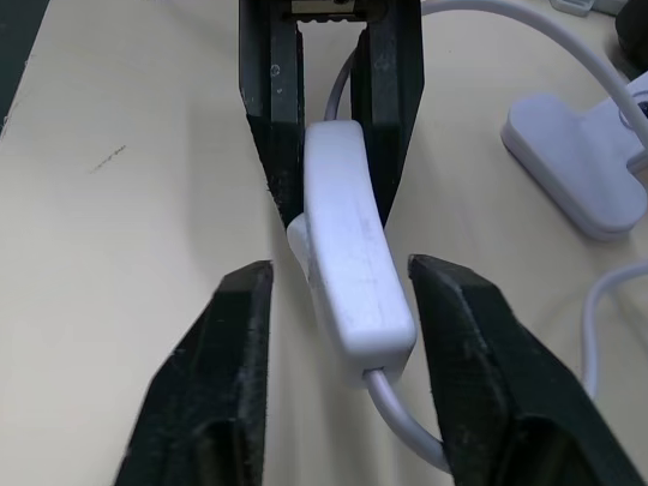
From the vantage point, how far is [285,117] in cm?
10.7

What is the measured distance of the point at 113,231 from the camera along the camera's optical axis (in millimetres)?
168

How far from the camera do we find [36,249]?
0.160m

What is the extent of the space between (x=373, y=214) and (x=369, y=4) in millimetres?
60

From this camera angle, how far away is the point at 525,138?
21.3 cm

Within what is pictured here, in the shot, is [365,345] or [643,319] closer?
[365,345]

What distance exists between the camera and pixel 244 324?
73 mm

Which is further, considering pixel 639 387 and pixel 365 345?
pixel 639 387

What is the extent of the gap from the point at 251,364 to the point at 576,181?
0.184m

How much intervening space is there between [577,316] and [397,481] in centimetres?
9.8

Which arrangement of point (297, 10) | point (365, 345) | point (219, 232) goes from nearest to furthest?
point (365, 345) < point (297, 10) < point (219, 232)

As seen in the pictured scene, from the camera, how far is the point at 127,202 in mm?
174

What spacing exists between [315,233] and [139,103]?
0.472 feet

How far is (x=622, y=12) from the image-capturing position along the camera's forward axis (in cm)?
27.1

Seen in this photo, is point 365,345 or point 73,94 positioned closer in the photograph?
point 365,345

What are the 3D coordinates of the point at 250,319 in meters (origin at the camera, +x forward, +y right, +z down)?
(0.074, -0.012, 0.012)

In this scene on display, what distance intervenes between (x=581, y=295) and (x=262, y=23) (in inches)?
6.39

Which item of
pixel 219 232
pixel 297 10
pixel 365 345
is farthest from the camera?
pixel 219 232

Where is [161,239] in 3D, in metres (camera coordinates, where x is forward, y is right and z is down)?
(0.170, -0.059, -0.001)

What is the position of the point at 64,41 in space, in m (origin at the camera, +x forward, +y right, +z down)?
(0.207, -0.119, -0.093)

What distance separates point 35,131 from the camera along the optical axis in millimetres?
182

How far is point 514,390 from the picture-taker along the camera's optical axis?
2.47 inches
